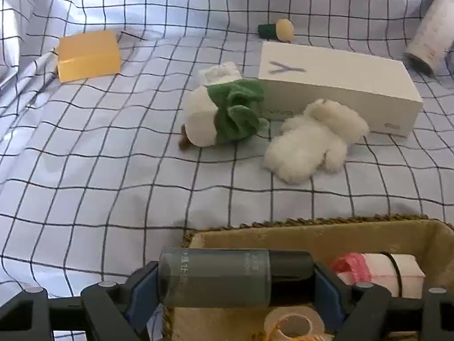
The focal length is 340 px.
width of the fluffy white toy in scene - 2.6 inches
